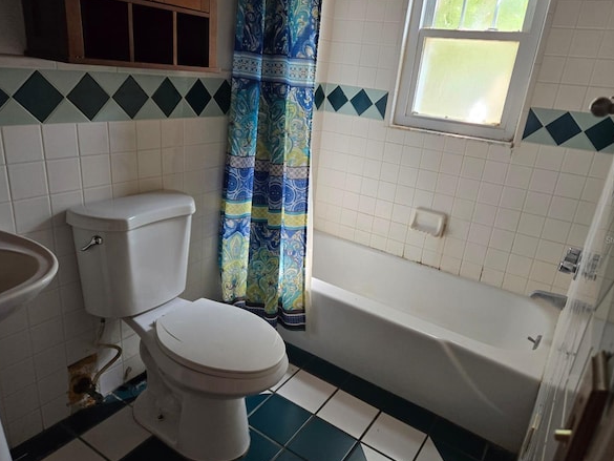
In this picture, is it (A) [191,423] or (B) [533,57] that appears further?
(B) [533,57]

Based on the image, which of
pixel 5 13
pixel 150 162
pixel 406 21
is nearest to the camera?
pixel 5 13

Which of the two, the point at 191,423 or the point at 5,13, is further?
the point at 191,423

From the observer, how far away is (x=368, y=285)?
2531 mm

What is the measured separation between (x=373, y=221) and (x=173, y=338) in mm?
1409

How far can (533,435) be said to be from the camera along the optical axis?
1.16 meters

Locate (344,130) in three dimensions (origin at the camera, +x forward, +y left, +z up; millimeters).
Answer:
(2474, -213, 561)

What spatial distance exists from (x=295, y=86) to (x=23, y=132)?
975 mm

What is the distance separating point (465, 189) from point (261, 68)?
1.12m

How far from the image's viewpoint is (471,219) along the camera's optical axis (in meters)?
2.16

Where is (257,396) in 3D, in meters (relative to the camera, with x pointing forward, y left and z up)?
(1.86, 0.21, -0.71)

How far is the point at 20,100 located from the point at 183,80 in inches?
22.5

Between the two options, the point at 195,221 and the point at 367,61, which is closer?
the point at 195,221

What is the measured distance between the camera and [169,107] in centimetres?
163

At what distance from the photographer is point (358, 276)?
2.56 meters

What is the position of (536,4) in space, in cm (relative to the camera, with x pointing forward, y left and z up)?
(187, -98, 96)

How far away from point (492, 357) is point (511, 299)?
1.94 feet

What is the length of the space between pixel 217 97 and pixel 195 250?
25.9 inches

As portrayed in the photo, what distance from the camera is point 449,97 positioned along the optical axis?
7.20 ft

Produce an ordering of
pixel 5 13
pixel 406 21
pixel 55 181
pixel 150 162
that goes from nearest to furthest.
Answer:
1. pixel 5 13
2. pixel 55 181
3. pixel 150 162
4. pixel 406 21

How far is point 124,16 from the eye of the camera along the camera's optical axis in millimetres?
1345

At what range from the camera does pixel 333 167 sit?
2576mm

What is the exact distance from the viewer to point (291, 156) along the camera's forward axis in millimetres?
1858
